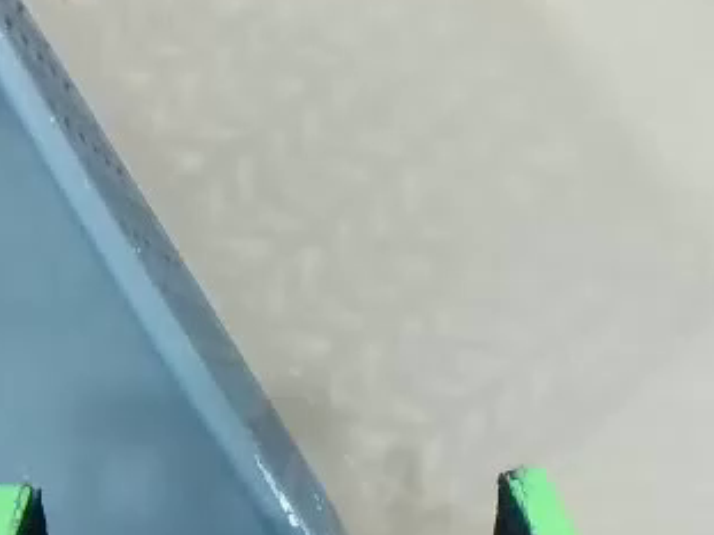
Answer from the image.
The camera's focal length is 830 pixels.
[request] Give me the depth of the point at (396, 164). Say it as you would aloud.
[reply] Twenty-six centimetres.
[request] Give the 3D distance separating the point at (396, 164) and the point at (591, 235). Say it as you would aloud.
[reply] Seven centimetres.
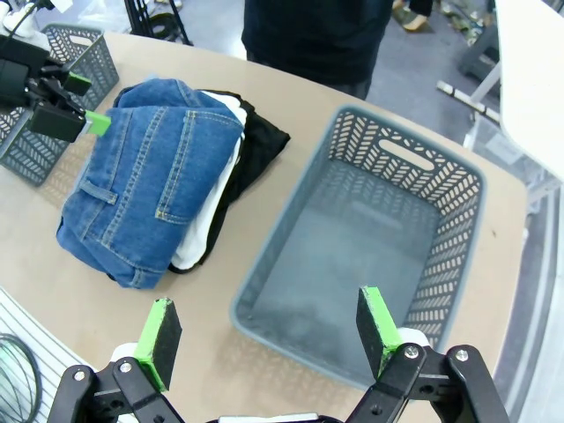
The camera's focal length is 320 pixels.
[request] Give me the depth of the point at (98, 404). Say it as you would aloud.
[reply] Eight centimetres.
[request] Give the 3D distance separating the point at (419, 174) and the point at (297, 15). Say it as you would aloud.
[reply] Thirty-nine centimetres.
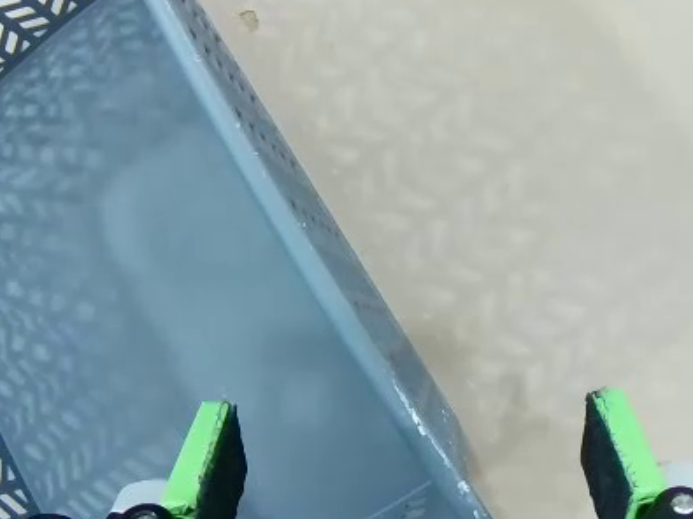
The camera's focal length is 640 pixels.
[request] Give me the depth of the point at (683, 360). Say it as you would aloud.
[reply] Twenty-three centimetres.
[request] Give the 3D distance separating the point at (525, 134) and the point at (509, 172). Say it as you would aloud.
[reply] Two centimetres.
